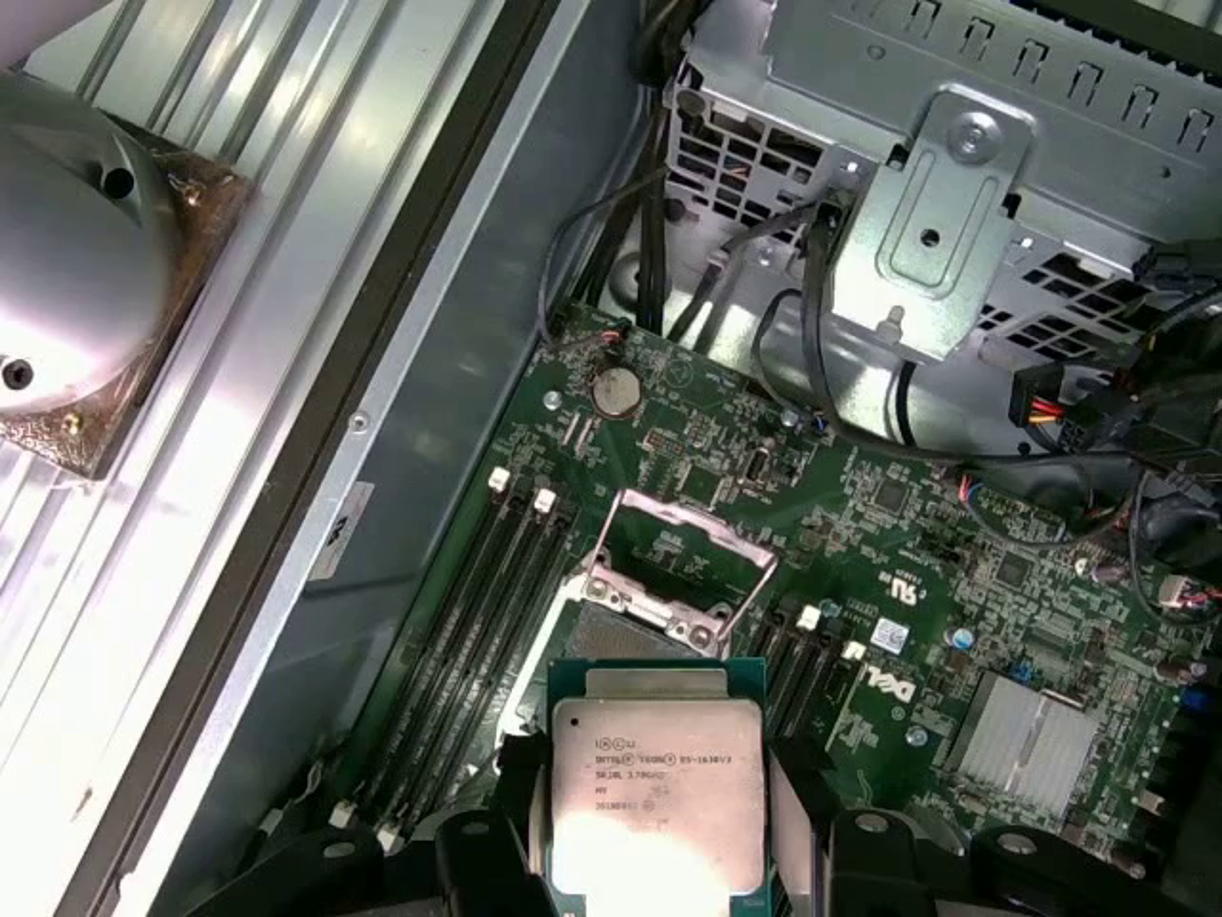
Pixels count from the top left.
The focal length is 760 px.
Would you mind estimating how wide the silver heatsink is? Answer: around 0.048 meters
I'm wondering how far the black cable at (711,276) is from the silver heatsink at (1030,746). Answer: around 0.235 meters
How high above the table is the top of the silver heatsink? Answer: around 0.016 meters
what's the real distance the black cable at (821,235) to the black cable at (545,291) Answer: around 0.104 meters
